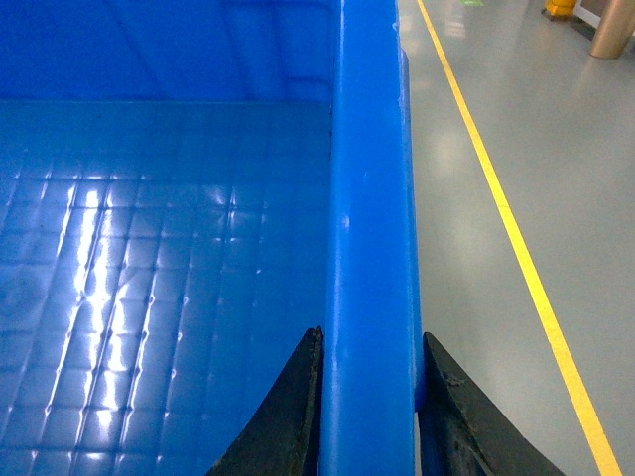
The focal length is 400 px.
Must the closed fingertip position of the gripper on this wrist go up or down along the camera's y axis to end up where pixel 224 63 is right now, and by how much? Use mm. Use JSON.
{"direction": "up", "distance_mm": 140}

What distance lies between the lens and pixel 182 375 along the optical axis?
8.51 inches

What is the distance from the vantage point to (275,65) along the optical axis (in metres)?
0.250

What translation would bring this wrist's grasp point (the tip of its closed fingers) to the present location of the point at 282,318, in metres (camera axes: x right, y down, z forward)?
(-0.033, 0.019, 0.124)

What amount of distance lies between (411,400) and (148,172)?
0.251 meters

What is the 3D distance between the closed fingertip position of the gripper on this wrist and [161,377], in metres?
0.160

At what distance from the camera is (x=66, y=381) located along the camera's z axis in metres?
0.219

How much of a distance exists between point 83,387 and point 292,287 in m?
0.127

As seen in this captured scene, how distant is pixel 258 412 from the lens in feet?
0.217

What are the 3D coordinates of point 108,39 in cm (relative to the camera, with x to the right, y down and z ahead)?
(-13.1, -12.6, 23.9)

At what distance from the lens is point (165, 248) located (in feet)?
0.809

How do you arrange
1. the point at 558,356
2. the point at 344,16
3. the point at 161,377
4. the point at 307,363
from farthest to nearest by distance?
the point at 558,356, the point at 161,377, the point at 344,16, the point at 307,363

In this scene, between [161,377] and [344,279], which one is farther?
[161,377]

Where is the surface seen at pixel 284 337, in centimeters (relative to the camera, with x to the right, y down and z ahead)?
(-2.2, 5.1, 22.2)

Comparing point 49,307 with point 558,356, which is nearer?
point 49,307

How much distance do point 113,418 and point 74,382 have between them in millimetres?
32

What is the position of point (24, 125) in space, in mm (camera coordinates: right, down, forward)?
(-216, -87, 283)

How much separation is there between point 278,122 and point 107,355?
181 millimetres

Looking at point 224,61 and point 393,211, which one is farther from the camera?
point 224,61

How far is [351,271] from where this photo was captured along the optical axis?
77 mm

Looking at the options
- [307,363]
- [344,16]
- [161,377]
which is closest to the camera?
[307,363]

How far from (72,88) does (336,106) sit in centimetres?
27.5

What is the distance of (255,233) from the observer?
0.247 m

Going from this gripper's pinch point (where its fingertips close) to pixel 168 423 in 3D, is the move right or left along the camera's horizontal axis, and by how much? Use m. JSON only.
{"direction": "left", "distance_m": 0.091}

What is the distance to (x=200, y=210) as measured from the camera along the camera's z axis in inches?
10.03

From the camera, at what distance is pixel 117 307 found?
9.19 inches

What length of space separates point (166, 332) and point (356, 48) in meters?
0.190
